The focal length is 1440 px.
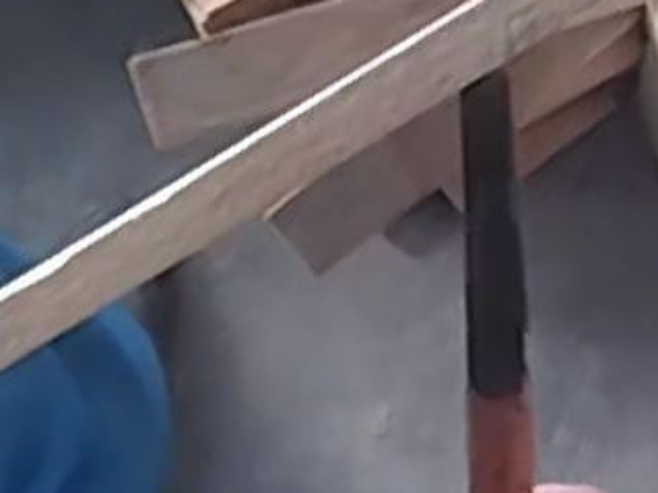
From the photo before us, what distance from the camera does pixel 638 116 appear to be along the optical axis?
1.061 meters

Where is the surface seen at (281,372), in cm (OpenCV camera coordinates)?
(-3.4, 9.1, 104.6)

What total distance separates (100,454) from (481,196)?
55.6 cm

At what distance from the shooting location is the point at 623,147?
3.495 ft

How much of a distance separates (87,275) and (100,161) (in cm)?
78.6

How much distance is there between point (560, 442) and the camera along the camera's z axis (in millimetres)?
1016

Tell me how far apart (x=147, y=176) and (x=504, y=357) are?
2.503 ft

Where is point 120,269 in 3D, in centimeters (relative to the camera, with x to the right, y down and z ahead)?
(-4.5, 0.5, 31.7)

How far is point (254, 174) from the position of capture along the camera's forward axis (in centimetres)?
31.0

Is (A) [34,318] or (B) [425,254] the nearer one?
(A) [34,318]

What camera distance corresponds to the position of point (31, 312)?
1.051 ft

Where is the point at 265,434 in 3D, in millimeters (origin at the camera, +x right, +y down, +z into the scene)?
(-45, 134, 1036)

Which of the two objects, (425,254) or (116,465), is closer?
(116,465)

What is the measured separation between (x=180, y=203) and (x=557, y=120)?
2.492ft

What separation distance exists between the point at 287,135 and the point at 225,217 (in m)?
0.023

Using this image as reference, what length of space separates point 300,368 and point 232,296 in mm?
74

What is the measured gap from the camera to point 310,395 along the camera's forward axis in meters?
1.042

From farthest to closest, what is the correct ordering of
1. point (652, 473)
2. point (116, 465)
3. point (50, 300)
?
point (652, 473) > point (116, 465) > point (50, 300)

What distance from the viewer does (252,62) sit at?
954mm

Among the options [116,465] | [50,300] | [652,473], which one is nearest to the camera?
[50,300]

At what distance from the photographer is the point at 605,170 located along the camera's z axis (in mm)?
1063

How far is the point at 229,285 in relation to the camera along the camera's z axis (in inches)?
42.04
